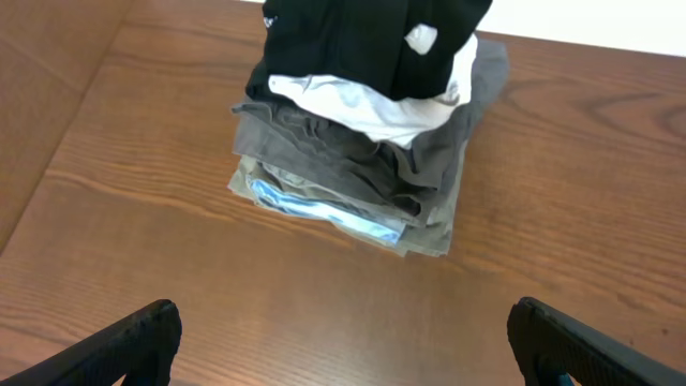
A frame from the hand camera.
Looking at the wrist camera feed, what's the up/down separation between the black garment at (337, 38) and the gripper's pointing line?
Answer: Up by 0.059 m
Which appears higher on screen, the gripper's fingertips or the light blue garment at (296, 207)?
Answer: The light blue garment at (296, 207)
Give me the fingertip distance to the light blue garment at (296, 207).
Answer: 0.312 m
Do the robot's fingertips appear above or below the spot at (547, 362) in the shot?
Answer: Above
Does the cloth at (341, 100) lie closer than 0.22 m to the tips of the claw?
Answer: No
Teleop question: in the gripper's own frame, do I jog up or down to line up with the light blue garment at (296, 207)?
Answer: Down
